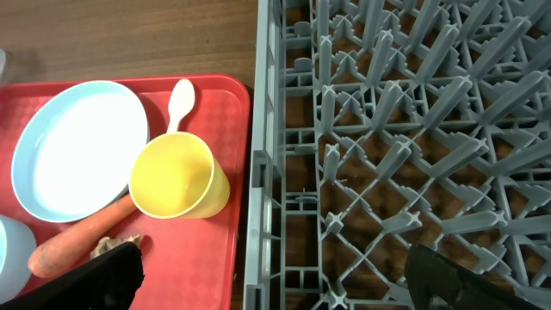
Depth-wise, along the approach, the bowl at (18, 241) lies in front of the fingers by 15.9 cm.
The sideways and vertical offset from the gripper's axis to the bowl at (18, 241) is 27.6 cm to the left and 13.9 cm down.
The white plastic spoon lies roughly 29.6 cm from the fingertips.
